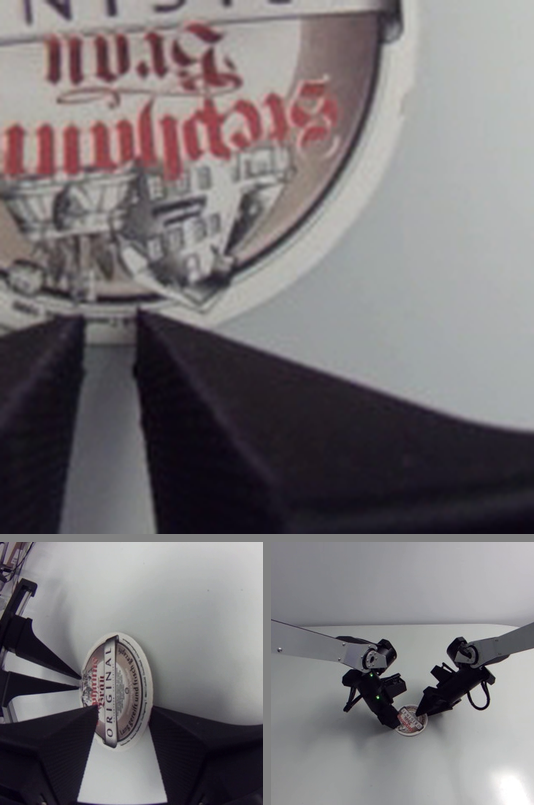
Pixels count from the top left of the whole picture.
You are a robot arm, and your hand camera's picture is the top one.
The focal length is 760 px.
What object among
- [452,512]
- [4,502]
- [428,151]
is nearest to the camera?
[452,512]

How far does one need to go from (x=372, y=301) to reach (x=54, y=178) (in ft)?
0.206

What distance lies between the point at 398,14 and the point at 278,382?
6.7 centimetres

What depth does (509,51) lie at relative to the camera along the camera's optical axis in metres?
0.149

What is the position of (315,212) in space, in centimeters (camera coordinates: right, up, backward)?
(0.8, 0.9, -12.5)

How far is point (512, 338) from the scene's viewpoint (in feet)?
0.515

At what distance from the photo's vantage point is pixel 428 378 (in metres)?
0.148

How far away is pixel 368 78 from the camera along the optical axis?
0.124m

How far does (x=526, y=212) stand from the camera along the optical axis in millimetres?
155

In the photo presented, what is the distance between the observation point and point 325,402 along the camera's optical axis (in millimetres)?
90

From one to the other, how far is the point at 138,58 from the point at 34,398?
2.03 inches

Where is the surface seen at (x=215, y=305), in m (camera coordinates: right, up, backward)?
(-0.008, -0.006, -0.125)

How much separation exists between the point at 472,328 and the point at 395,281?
23 mm

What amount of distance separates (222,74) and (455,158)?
55mm

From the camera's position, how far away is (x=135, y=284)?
0.116 m

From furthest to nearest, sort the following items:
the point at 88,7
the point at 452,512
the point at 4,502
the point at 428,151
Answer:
the point at 428,151
the point at 88,7
the point at 4,502
the point at 452,512

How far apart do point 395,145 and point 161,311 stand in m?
0.053

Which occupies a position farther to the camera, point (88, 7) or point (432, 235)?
point (432, 235)

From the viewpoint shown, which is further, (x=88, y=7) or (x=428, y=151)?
(x=428, y=151)

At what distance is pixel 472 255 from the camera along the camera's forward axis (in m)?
0.149

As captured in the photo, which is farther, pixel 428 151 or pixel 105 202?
pixel 428 151

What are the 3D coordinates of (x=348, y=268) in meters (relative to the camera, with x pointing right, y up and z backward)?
(0.015, -0.001, -0.136)

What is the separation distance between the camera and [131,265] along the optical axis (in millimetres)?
115
